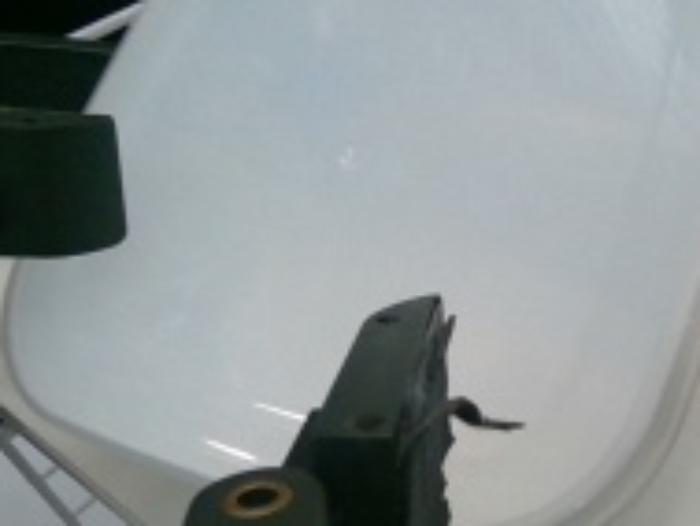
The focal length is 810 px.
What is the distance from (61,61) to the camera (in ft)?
0.649

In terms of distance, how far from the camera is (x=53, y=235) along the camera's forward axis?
14.9 cm

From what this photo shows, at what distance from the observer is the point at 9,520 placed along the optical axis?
0.485m

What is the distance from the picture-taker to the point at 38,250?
0.150 metres
